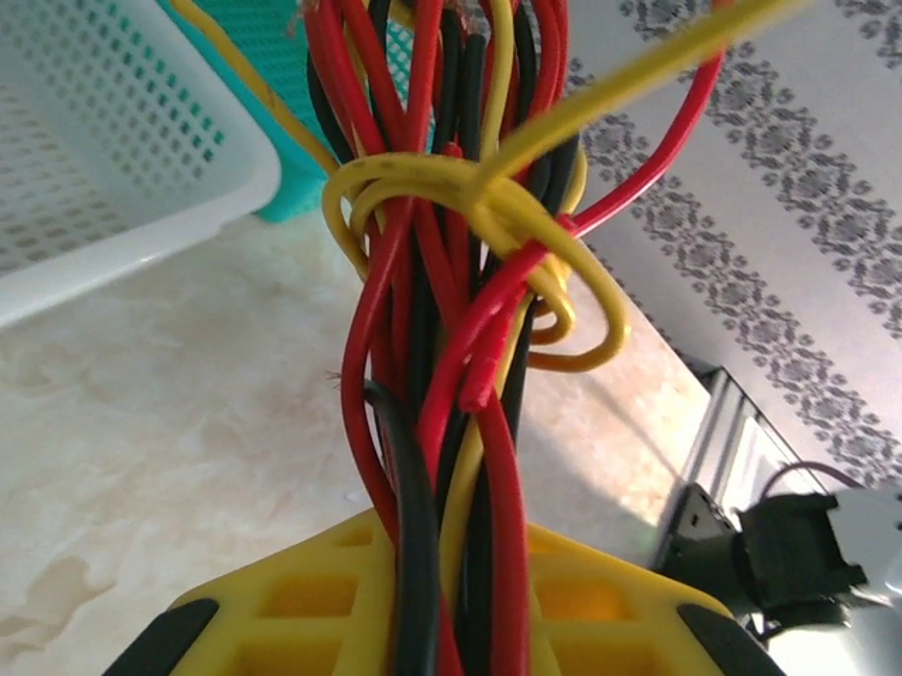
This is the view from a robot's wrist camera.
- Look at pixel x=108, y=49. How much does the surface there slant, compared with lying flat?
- 77°.
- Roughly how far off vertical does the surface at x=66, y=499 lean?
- 90°.
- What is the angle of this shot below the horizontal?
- 44°.
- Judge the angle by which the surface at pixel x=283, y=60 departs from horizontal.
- 0°.
